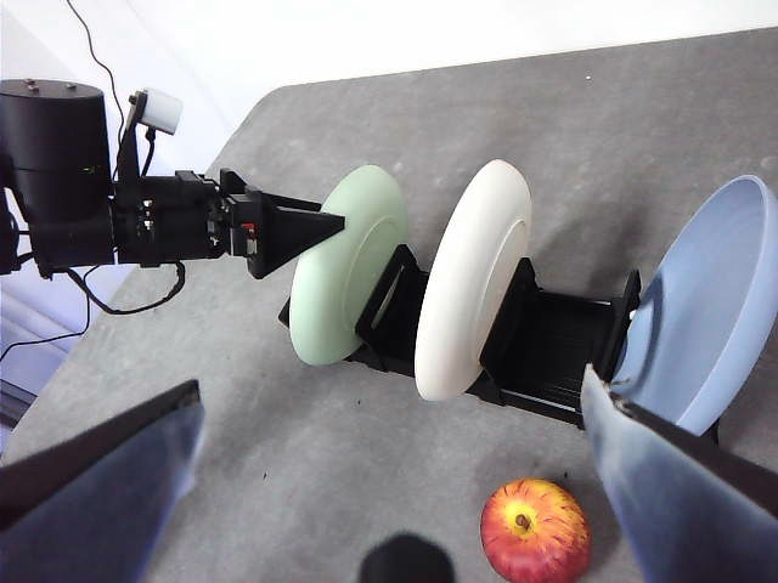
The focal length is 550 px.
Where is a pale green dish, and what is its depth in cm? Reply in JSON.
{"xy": [338, 272], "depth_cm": 45.1}
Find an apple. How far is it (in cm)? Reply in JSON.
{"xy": [536, 541], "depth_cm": 5.4}
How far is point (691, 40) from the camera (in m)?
0.63
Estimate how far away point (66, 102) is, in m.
0.32
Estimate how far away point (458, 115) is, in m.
0.75
